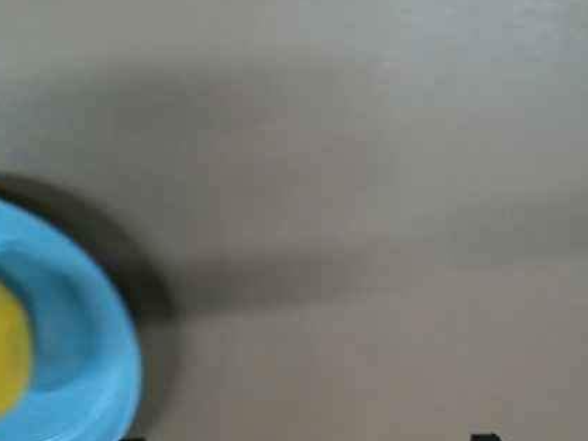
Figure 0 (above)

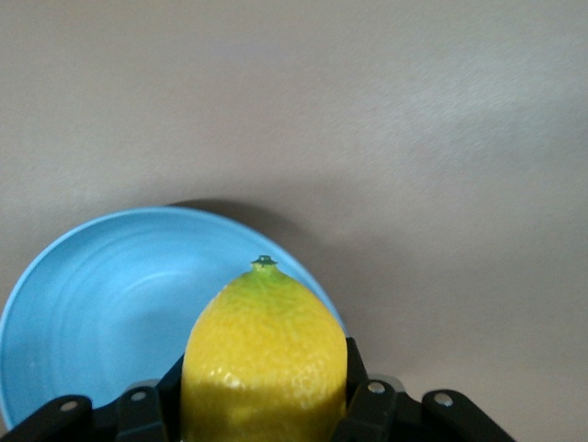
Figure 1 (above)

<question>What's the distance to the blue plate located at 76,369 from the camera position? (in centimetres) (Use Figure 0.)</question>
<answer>Approximately 33.2 centimetres</answer>
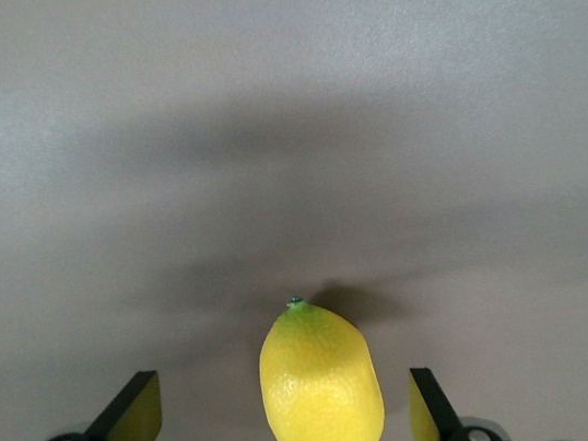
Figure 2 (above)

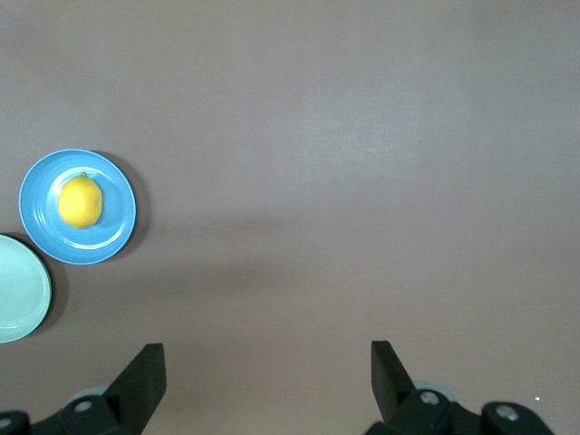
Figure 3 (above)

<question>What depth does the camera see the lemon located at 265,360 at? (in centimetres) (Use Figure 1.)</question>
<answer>Approximately 10.3 centimetres</answer>
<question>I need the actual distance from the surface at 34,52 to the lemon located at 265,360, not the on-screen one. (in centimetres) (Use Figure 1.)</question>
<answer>Approximately 21.1 centimetres</answer>
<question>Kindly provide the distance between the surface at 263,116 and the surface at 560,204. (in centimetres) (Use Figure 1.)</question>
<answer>Approximately 16.5 centimetres</answer>
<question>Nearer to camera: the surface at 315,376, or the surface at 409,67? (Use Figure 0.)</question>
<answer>The surface at 409,67</answer>
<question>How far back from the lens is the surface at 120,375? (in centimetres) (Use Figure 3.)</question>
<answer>Approximately 12.1 centimetres</answer>
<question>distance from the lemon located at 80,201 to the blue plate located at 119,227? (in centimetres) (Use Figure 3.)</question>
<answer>Approximately 8.1 centimetres</answer>
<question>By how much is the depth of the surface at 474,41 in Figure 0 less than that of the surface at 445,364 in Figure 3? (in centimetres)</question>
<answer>37.6 centimetres</answer>
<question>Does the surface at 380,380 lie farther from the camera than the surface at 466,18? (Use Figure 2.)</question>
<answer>Yes</answer>
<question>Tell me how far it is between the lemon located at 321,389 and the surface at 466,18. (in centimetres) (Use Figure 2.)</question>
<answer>Approximately 18.3 centimetres</answer>
